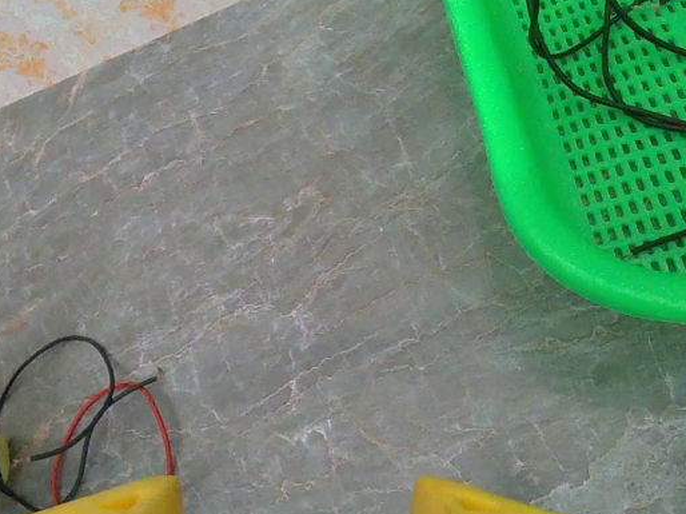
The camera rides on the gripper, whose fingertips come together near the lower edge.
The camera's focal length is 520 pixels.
1. Going 30 centimetres along the direction the fingers point: short of the green basket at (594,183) still? (yes/no)
no
2. Is the target, the green basket, left or right of where the fingers are?
right
